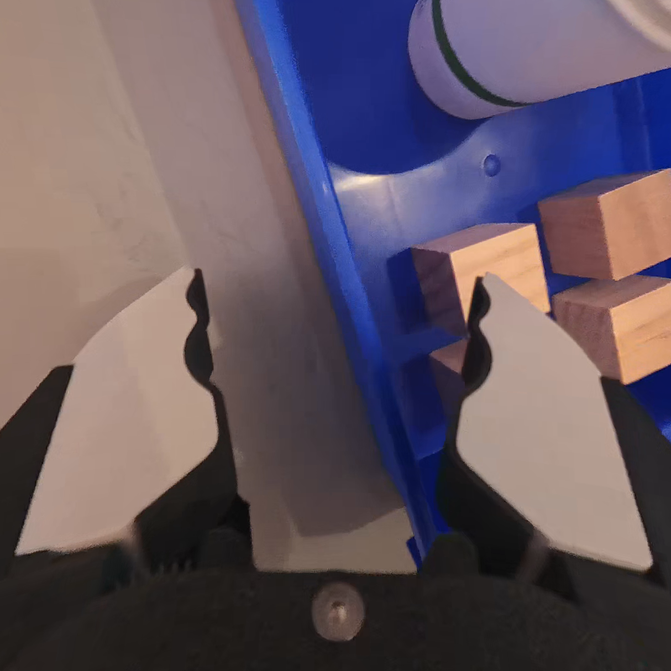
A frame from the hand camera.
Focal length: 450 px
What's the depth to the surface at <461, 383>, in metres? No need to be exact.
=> 0.19 metres.
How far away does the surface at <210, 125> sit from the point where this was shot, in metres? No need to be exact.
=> 0.18 metres.
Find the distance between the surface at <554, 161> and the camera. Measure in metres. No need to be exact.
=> 0.21 metres.
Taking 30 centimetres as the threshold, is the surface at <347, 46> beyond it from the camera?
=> No.
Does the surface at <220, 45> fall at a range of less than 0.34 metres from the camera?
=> Yes.
